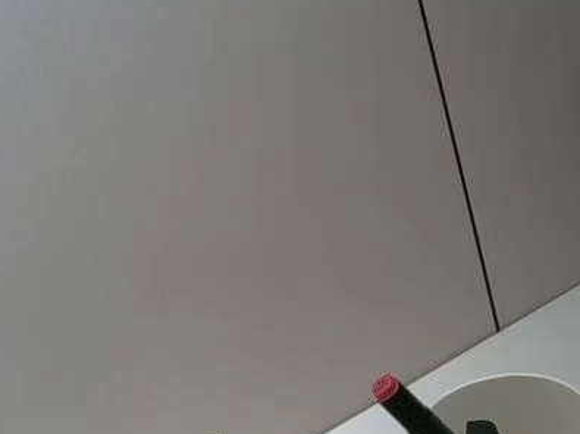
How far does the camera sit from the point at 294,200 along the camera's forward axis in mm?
492

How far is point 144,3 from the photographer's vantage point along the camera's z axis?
43.3 centimetres

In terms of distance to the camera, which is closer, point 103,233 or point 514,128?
point 103,233

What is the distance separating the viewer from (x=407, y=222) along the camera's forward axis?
541mm

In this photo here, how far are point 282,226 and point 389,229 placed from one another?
0.108 meters

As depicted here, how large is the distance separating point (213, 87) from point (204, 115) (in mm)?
23

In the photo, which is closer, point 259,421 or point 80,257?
point 80,257

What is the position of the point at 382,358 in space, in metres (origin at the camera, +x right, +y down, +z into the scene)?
(0.088, 0.135, 0.539)

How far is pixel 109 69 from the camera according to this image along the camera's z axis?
426 mm

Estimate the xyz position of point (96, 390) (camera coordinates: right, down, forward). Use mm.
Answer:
(-145, 131, 433)

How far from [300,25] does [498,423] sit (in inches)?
13.34

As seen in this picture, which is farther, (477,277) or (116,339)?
(477,277)

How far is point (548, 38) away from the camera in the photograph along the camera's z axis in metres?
0.590

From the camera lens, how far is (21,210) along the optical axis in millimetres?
407

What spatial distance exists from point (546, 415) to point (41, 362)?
13.32 inches

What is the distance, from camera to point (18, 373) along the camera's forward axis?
41.1cm

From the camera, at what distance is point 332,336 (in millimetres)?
515

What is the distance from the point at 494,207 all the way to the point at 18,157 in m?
0.432

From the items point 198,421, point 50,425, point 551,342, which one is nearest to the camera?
point 50,425

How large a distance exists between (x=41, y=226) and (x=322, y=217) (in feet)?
0.723

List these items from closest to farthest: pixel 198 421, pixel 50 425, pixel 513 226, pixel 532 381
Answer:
1. pixel 532 381
2. pixel 50 425
3. pixel 198 421
4. pixel 513 226

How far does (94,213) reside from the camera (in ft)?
1.401

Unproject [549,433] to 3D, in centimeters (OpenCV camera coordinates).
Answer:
(14.2, 11.9, 30.1)
